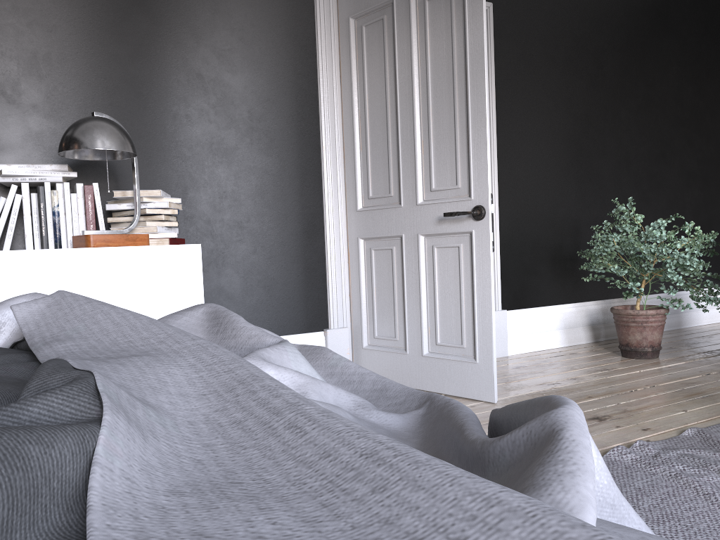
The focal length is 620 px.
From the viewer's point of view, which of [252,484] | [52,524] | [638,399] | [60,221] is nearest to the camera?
[52,524]

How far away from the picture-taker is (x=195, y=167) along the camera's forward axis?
3475 millimetres

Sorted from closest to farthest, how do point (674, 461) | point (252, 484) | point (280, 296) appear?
point (252, 484)
point (674, 461)
point (280, 296)

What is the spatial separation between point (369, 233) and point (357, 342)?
697 mm

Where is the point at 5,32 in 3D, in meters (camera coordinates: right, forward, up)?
(-1.72, 3.02, 1.21)

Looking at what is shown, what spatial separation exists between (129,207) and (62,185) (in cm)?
31

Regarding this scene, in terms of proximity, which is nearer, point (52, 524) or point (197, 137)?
point (52, 524)

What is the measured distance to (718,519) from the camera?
181cm

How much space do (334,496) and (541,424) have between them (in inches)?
7.1

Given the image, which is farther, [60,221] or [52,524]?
[60,221]

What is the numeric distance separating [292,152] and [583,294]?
8.71 feet

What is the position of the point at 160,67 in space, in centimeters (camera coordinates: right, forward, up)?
(-108, 337, 116)

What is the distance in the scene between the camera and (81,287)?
261 cm

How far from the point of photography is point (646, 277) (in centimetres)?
428

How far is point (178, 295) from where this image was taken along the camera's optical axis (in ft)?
9.20

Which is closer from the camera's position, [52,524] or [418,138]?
[52,524]

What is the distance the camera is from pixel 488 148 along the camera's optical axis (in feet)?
10.3

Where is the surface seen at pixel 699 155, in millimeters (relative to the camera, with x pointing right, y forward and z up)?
(3080, 5647, 1154)

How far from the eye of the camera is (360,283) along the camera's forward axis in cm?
387

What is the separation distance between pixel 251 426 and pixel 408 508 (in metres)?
0.23

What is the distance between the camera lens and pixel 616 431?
269cm

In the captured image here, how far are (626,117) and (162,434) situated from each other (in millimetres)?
5437

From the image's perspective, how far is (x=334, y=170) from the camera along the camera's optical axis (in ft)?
12.7
